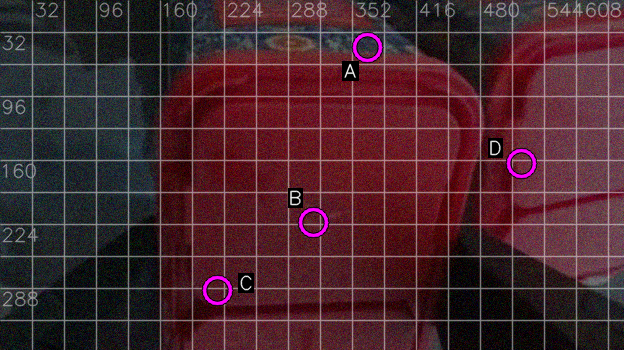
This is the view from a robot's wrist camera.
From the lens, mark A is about 8.2 cm away.
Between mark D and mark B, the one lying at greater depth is mark D.
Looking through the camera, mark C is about 8.4 cm away.
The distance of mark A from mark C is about 4.1 cm.
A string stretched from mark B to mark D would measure 6.4 cm.
